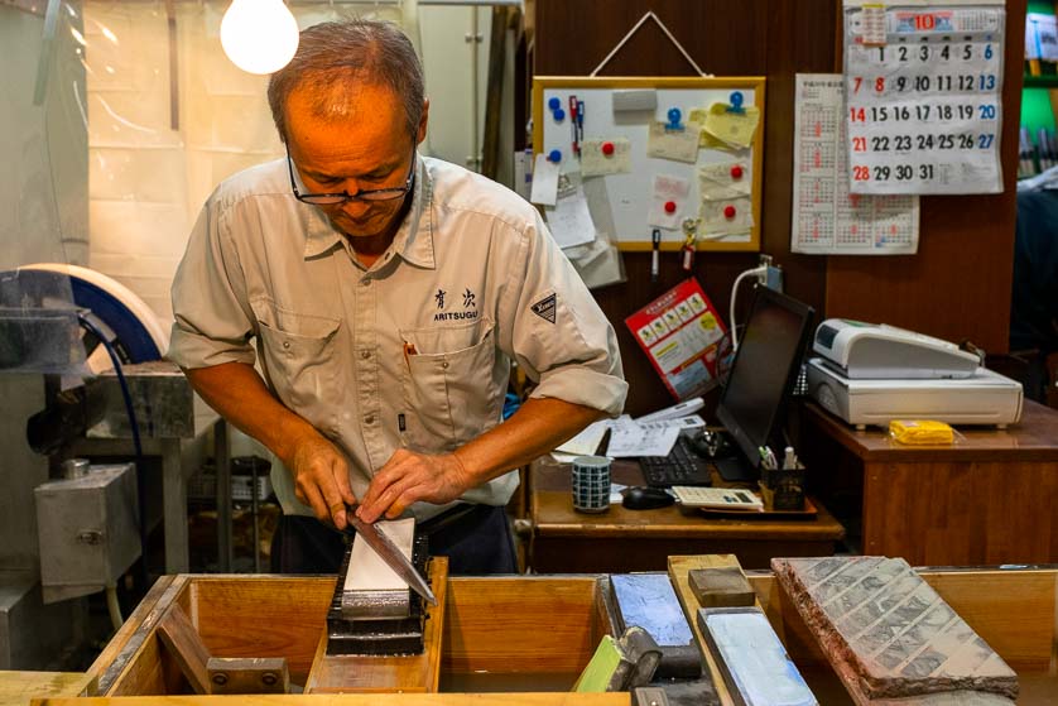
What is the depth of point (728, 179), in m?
3.088
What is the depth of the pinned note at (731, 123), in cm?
304.7
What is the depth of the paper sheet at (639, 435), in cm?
286.9
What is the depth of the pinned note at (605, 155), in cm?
308.4
